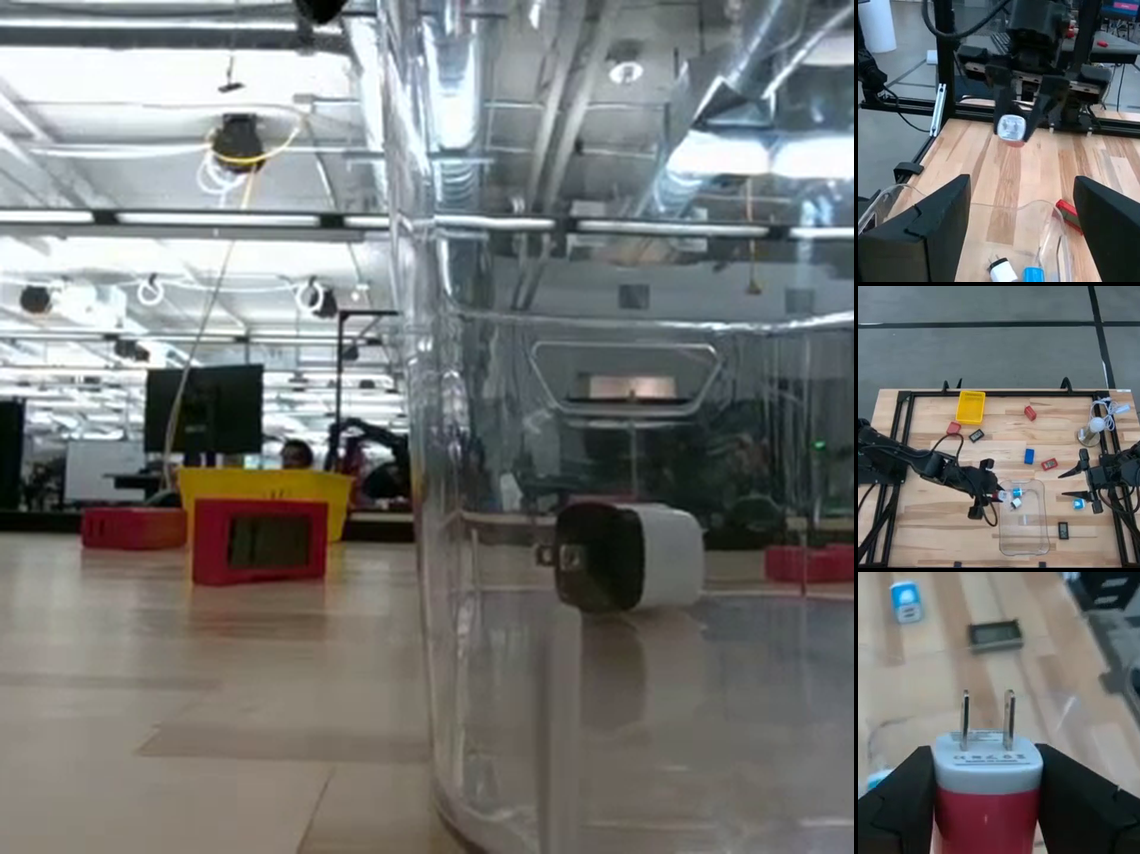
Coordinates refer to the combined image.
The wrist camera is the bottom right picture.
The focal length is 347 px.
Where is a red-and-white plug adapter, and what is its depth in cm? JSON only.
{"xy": [986, 810], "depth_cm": 8.8}
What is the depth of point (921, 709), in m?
0.371
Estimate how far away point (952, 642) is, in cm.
42.1
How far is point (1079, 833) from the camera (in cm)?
7.2
